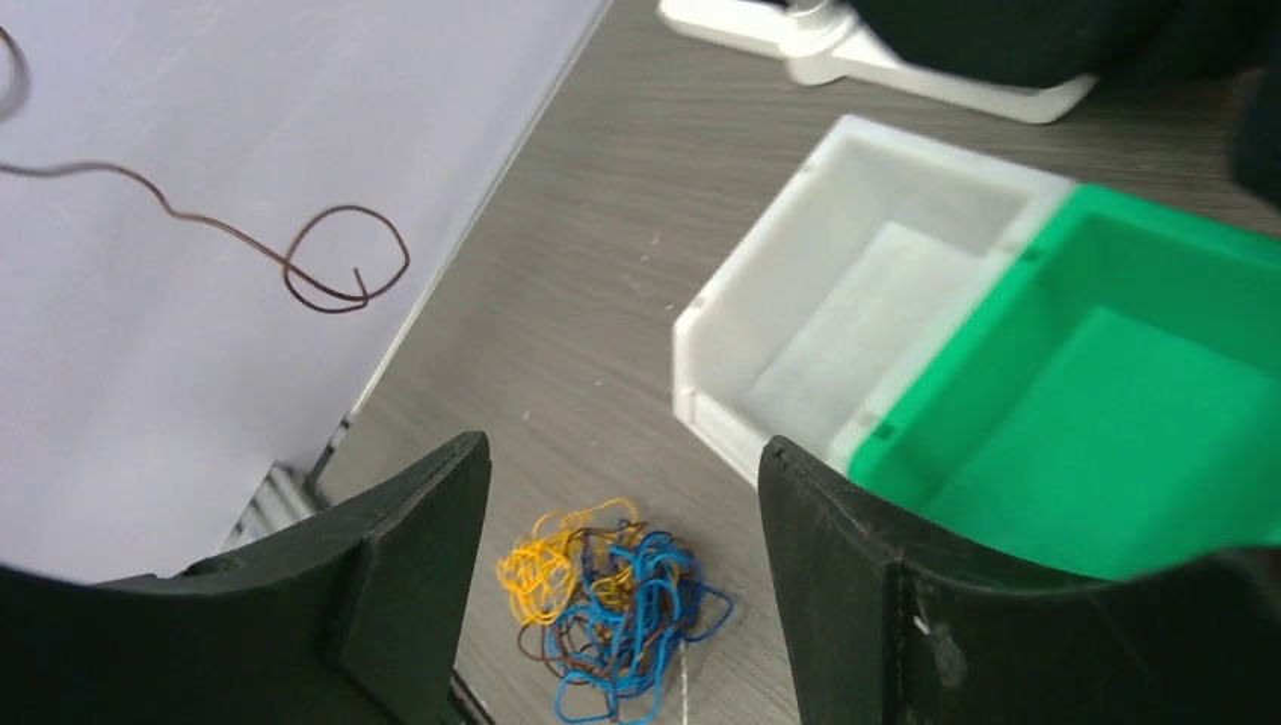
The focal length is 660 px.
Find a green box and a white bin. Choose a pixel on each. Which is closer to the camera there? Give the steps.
Green box: pixel (1079, 438), depth ≈ 28.3 cm
White bin: pixel (892, 233), depth ≈ 37.8 cm
Compare the depths: 28.3 < 37.8
Closer: green box
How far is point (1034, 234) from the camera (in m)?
0.255
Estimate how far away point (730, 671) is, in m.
0.333
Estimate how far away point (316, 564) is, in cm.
7.5
